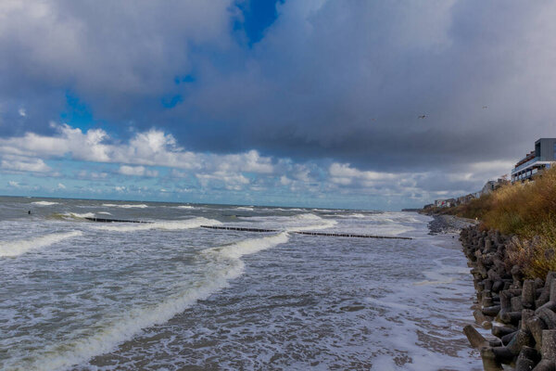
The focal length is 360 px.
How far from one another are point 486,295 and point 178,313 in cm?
766

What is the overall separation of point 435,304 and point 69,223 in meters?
39.1

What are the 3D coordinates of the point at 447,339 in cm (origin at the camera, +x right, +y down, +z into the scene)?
(330, 299, 697)

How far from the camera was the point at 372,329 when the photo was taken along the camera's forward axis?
7.54 metres

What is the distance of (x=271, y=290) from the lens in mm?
10914

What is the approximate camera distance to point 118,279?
11.9 metres

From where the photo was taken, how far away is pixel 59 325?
746 centimetres

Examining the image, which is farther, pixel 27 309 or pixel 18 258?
pixel 18 258

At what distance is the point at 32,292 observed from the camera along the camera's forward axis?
9977mm

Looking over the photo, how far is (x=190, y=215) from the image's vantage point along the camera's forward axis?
220 ft

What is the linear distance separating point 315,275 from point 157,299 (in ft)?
19.8

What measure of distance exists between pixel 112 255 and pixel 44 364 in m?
12.1

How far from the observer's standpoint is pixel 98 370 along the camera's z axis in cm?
551

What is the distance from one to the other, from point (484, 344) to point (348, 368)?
262 cm

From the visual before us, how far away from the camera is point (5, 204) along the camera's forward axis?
240 feet

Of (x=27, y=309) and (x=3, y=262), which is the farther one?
(x=3, y=262)

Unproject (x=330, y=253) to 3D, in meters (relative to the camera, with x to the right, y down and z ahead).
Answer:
(2.94, 3.82, 20.02)

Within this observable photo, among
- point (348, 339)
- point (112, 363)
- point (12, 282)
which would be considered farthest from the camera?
point (12, 282)

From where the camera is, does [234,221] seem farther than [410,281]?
Yes

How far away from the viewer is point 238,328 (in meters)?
7.50

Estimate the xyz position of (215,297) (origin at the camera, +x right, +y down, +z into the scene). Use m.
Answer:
(-1.75, 3.12, 9.99)

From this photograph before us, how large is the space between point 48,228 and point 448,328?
104ft

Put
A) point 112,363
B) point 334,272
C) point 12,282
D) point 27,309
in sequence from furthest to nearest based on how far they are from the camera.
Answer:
point 334,272 → point 12,282 → point 27,309 → point 112,363
